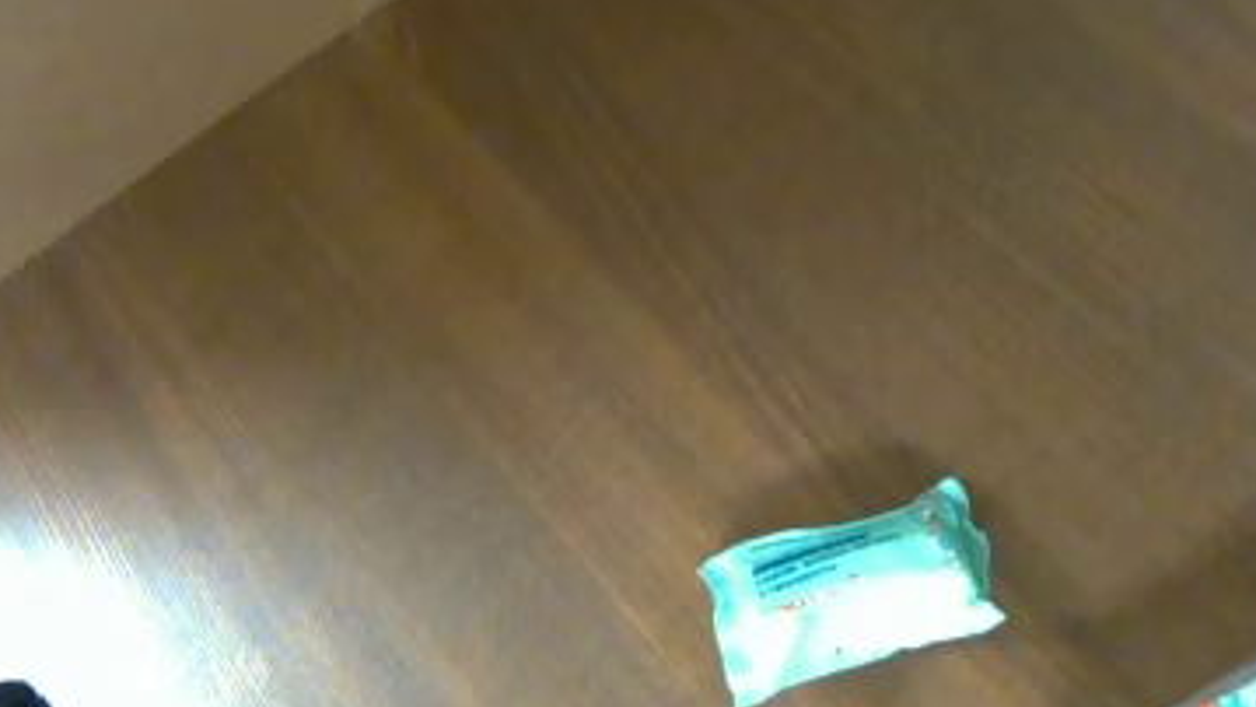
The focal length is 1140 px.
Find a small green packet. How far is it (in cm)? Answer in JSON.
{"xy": [841, 596], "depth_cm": 45.1}
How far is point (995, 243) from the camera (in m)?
0.551
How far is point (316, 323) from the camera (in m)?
0.572
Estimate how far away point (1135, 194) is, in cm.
55.3
